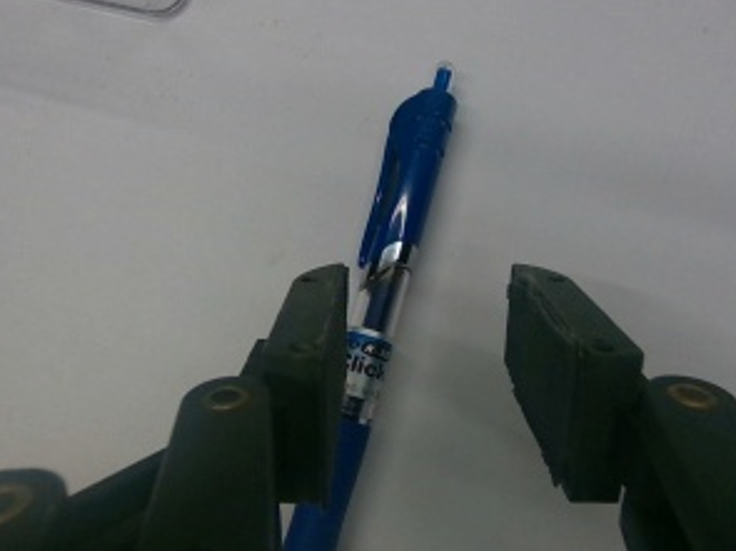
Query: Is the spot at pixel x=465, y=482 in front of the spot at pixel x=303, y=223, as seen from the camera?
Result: yes
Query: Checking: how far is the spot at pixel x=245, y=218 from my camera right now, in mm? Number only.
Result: 150
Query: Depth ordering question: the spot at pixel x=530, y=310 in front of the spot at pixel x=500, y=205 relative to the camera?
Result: yes
